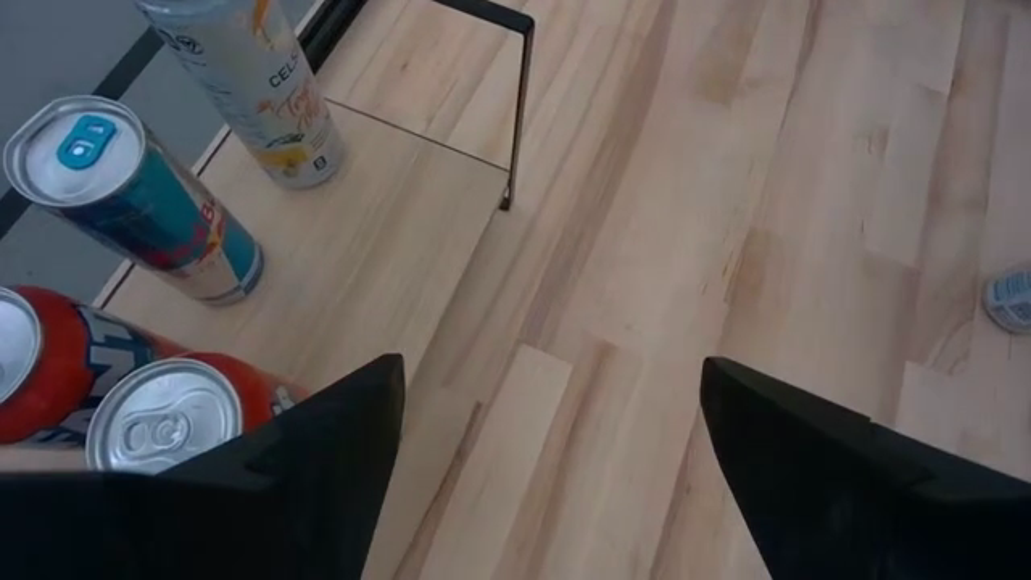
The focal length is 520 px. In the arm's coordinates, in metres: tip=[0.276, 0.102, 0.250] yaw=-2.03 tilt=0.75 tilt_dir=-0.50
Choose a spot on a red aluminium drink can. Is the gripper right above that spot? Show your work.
Red aluminium drink can: at (198, 397)
Spot straight below the gripper: (520, 475)
Offset right in the image ~ -0.127 m
Offset up in the image ~ 0.015 m
Image right, in the arm's axes = (cos(yaw), sin(yaw)) = (cos(-2.03), sin(-2.03)) = (-0.443, -0.896)
Image up, in the arm's axes = (-sin(yaw), cos(yaw)) = (0.896, -0.443)
Move = offset right * image right + offset up * image up = -0.127 * (-0.443, -0.896) + 0.015 * (0.896, -0.443) = (0.070, 0.107) m
New position = tip + move = (0.276, 0.102) + (0.070, 0.107) = (0.346, 0.209) m
Length of the move = sqrt(0.070**2 + 0.107**2) = 0.128 m
Lined up (within 0.02 m)? 0.128 >= 0.02, so no
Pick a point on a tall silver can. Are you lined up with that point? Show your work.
Tall silver can: at (231, 39)
Spot straight below the gripper: (520, 475)
Offset right in the image ~ -0.138 m
Offset up in the image ~ 0.173 m
Image right, in the arm's axes = (cos(yaw), sin(yaw)) = (cos(-2.03), sin(-2.03)) = (-0.443, -0.896)
Image up, in the arm's axes = (-sin(yaw), cos(yaw)) = (0.896, -0.443)
Move = offset right * image right + offset up * image up = -0.138 * (-0.443, -0.896) + 0.173 * (0.896, -0.443) = (0.216, 0.047) m
New position = tip + move = (0.276, 0.102) + (0.216, 0.047) = (0.492, 0.149) m
Length of the move = sqrt(0.216**2 + 0.047**2) = 0.221 m
Lined up (within 0.02 m)? 0.221 >= 0.02, so no
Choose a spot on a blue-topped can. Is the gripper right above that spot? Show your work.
Blue-topped can: at (91, 168)
Spot straight below the gripper: (520, 475)
Offset right in the image ~ -0.181 m
Offset up in the image ~ 0.104 m
Image right, in the arm's axes = (cos(yaw), sin(yaw)) = (cos(-2.03), sin(-2.03)) = (-0.443, -0.896)
Image up, in the arm's axes = (-sin(yaw), cos(yaw)) = (0.896, -0.443)
Move = offset right * image right + offset up * image up = -0.181 * (-0.443, -0.896) + 0.104 * (0.896, -0.443) = (0.173, 0.116) m
New position = tip + move = (0.276, 0.102) + (0.173, 0.116) = (0.449, 0.218) m
Length of the move = sqrt(0.173**2 + 0.116**2) = 0.208 m
Lined up (within 0.02 m)? 0.208 >= 0.02, so no
